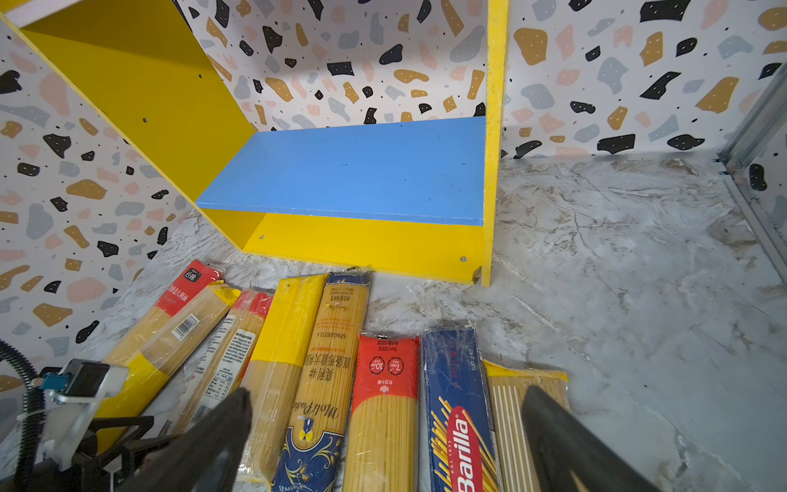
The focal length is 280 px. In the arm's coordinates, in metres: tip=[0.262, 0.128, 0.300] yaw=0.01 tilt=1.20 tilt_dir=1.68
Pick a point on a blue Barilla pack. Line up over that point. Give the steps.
Blue Barilla pack: pixel (463, 463)
Going straight down, the gripper lands at: (447, 465)
Gap right in the picture: about 0.015 m
Gap up in the picture: about 0.001 m
Picture right, in the arm's axes = (cos(yaw), sin(yaw)) = (cos(0.01), sin(0.01)) = (1.000, 0.010)
Picture up, in the arm's axes = (-sin(yaw), cos(yaw)) = (-0.010, 1.000)
Move = gap right * picture right + gap up * picture up = 0.015 * (1.000, 0.010) + 0.001 * (-0.010, 1.000) = (0.015, 0.001) m
New position = tip + move = (0.262, 0.128) + (0.015, 0.001) = (0.277, 0.129) m
Distance to move = sqrt(0.015^2 + 0.001^2) = 0.015 m
Lined up before the move (within 0.02 m)? 0.015 < 0.02, so yes
